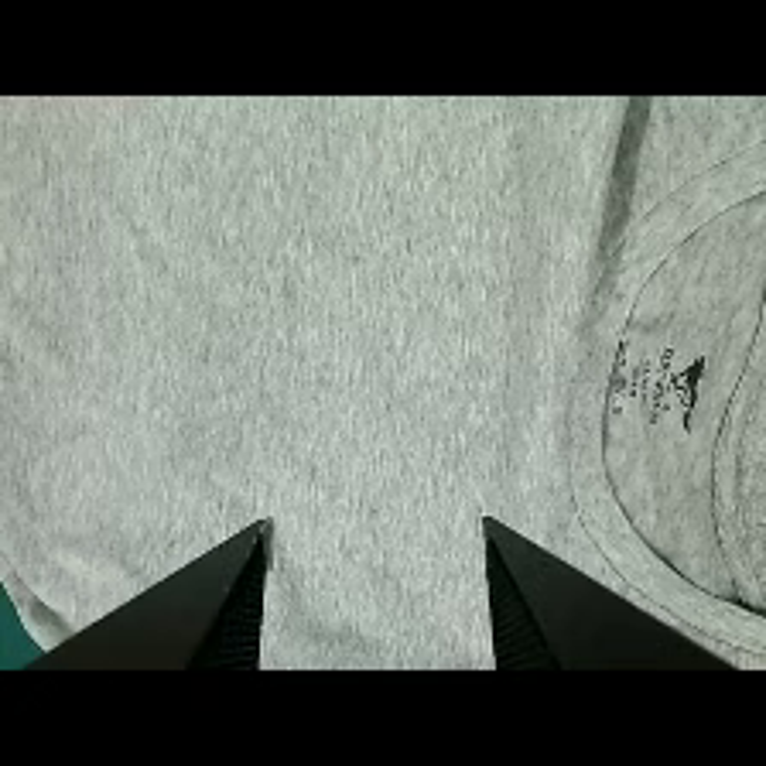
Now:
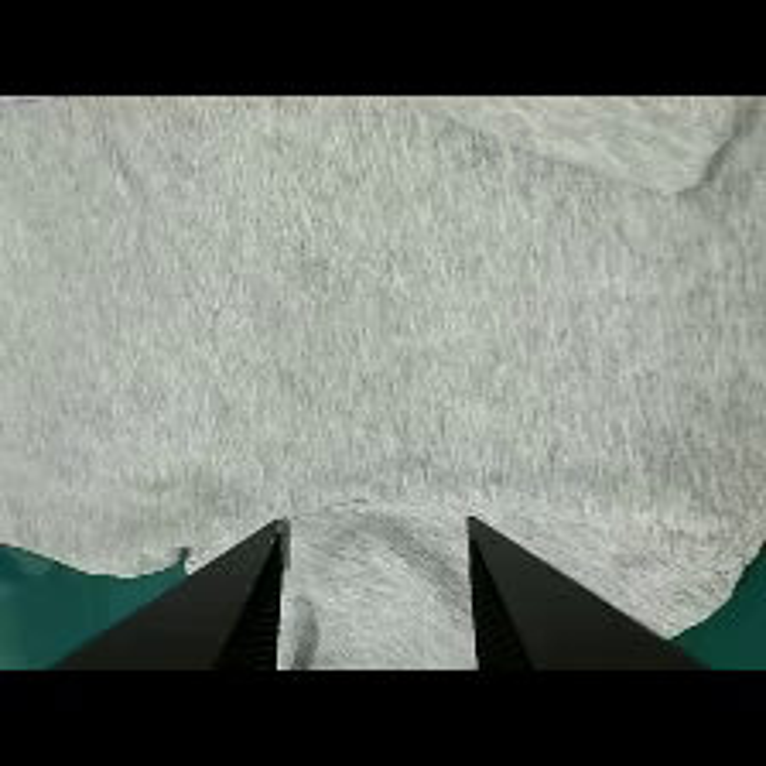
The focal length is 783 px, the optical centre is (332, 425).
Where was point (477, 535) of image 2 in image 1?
on the gripper
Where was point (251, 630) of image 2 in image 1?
on the gripper
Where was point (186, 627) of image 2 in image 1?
on the gripper
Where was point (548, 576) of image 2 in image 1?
on the gripper
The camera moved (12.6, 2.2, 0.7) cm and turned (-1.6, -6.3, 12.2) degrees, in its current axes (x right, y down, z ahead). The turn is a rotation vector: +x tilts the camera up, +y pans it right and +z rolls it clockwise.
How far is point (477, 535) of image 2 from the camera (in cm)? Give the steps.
In image 1: it moves with the camera, so can't triangulate
Depth ≈ 15.3 cm
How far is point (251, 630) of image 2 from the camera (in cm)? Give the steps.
In image 1: it moves with the camera, so can't triangulate
Depth ≈ 13.8 cm
